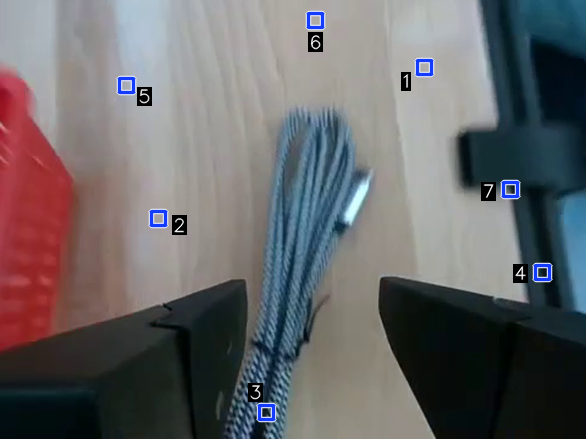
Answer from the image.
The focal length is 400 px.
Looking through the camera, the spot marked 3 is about 13 centimeters away.
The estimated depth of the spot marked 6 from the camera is 17 centimeters.
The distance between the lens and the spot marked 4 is 16 centimeters.
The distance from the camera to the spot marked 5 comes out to 15 centimeters.
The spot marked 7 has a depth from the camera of 16 centimeters.
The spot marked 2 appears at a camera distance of 15 centimeters.
